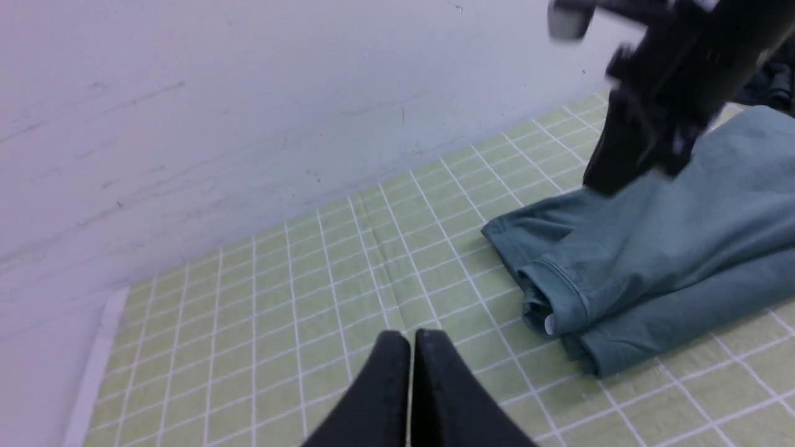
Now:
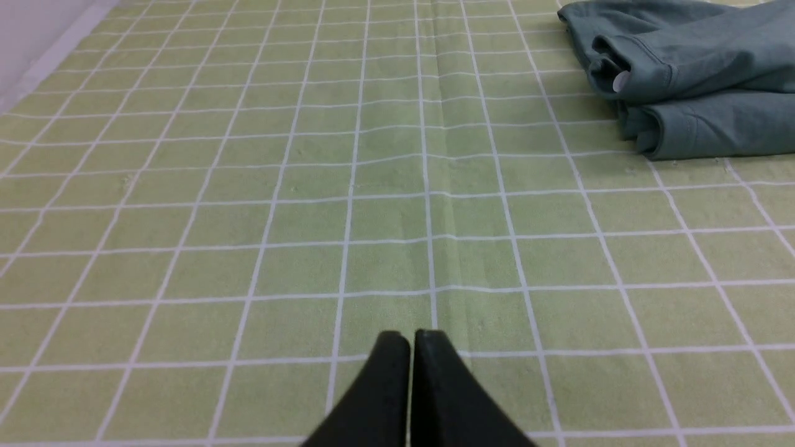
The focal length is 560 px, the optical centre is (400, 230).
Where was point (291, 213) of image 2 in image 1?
out of view
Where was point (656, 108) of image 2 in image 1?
[585, 339]
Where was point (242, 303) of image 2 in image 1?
out of view
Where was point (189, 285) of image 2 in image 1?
out of view
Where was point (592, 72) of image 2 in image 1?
[525, 313]
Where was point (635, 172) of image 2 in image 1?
[590, 396]
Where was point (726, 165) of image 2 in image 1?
[658, 364]
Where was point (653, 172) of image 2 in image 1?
[604, 391]
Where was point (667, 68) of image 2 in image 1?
[580, 304]
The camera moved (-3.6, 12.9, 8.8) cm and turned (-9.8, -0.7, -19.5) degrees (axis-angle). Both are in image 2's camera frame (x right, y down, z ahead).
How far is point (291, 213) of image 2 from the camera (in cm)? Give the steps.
Match in image 1: out of view, so can't triangulate
Depth by eye ~ 33.5 cm
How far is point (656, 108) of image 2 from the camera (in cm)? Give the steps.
Match in image 1: (585, 339)
Lens distortion: small
With the camera's turn undone = (585, 339) rotated by (9.8, 0.7, 19.5) degrees = (557, 299)
Parallax in y = 299 - 108 = 191 px
Pixels from centre = 299 - 230 = 69 px
Depth = (focal length * move down - pixels from centre * move ahead) / parallax = (560 * 12.9 - 69 * 8.8) / 191 = (7224 - 607.2) / 191 = 6616.8 / 191 = 34.6 cm
